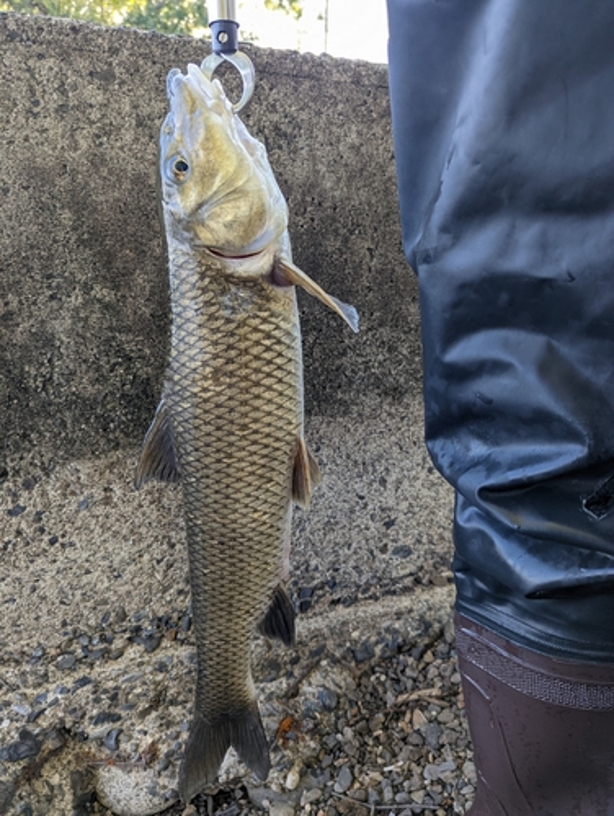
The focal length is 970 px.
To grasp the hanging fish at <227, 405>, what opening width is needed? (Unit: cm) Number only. 10.0
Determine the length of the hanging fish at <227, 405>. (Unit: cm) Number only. 49.4
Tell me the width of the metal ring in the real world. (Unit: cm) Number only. 3.7
